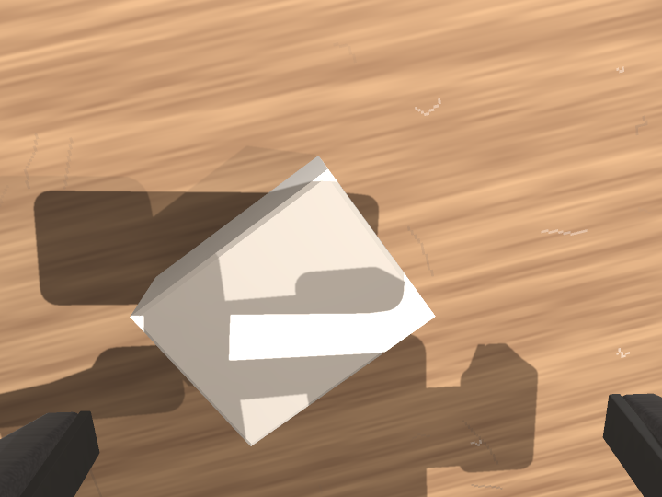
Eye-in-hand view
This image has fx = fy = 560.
<question>Give me the range from the camera to pixel 435,88. Use inches. Answer in JSON.</question>
<answer>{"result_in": 5.2}</answer>
<question>Given 3 in, is pixel 138,22 nearer the camera than that? Answer in JSON.</question>
<answer>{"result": false}</answer>
<question>what's the real distance pixel 138,22 to pixel 583,40
Use inches. Answer in JSON.</question>
<answer>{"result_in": 4.0}</answer>
<question>What's the 3D distance the block seen at 281,304 to pixel 311,6? Use inches. Answer in JSON.</question>
<answer>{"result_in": 2.6}</answer>
<question>What's the z-distance of pixel 23,150 from the camera? Use inches. Answer in JSON.</question>
<answer>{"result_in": 5.0}</answer>
<question>Estimate how far pixel 83,152 lies from pixel 23,150 in the physical scene. Use inches. Answer in JSON.</question>
<answer>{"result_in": 0.5}</answer>
